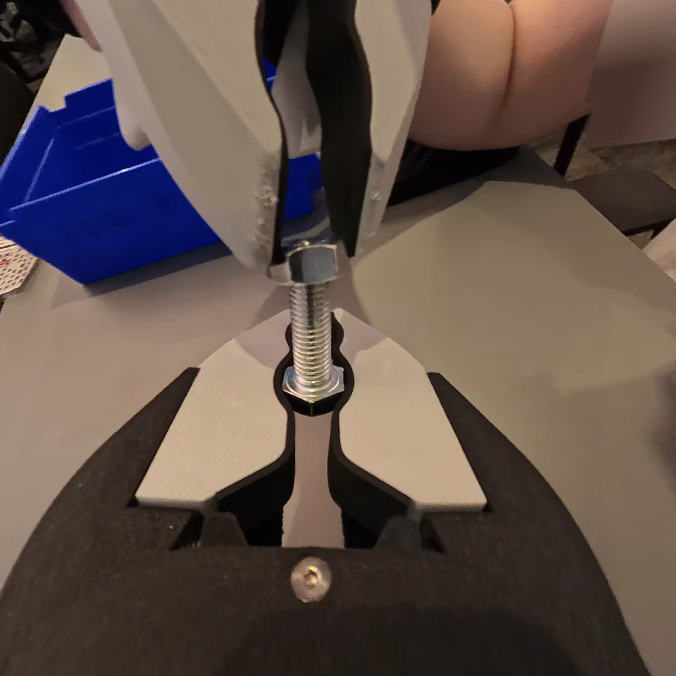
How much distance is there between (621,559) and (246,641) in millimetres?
219

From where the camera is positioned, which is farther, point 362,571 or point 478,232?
point 478,232

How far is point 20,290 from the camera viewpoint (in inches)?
14.79

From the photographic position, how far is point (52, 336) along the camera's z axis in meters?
0.329

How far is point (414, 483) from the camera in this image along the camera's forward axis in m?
0.069

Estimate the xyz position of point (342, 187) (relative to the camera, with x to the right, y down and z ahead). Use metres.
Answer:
(0.000, -0.033, 0.076)

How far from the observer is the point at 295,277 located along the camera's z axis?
0.233 feet

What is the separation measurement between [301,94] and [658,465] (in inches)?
9.90

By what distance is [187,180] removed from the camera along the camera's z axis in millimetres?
59

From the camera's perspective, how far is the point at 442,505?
0.214 ft

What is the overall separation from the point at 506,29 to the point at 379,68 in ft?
0.944

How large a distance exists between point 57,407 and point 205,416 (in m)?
0.300

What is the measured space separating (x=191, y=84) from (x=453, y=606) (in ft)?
0.275

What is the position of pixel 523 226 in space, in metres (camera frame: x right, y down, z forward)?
(0.152, -0.094, 0.300)

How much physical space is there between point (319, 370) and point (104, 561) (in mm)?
54

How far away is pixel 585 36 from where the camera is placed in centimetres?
24.6

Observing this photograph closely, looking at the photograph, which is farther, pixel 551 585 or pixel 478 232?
pixel 478 232

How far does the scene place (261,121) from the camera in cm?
5.6

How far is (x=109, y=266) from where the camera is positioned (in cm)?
34.7

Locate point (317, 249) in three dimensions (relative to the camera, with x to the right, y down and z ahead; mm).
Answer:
(-5, -18, 70)
